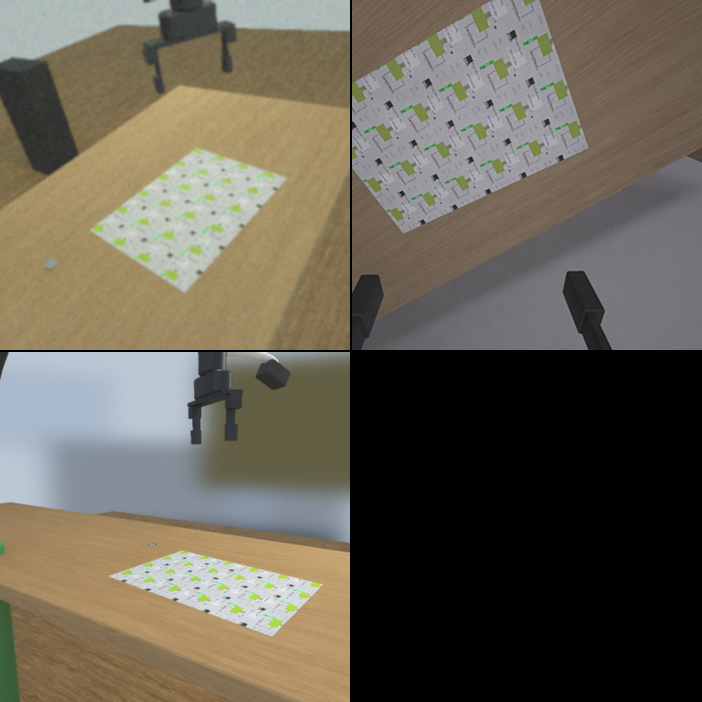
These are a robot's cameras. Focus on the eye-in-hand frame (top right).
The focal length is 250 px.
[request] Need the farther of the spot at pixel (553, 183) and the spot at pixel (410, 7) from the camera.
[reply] the spot at pixel (553, 183)
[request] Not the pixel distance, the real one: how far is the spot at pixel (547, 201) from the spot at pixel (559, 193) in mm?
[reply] 21 mm
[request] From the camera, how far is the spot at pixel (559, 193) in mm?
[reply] 382 mm
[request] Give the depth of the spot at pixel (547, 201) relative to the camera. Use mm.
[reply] 383 mm
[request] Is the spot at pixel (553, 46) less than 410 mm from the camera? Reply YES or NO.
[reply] YES
